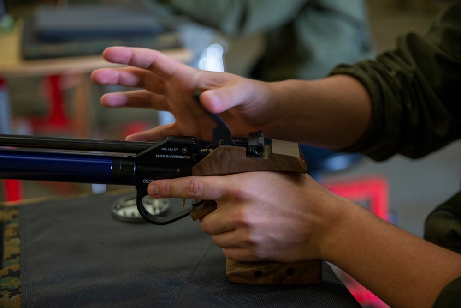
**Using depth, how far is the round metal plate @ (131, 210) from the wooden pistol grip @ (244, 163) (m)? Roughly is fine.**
0.19

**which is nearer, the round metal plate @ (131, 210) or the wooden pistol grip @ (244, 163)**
wooden pistol grip

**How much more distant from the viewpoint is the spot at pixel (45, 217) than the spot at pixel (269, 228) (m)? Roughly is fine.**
0.12

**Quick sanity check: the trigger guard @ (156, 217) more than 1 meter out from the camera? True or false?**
False.

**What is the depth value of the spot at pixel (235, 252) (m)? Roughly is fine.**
0.66

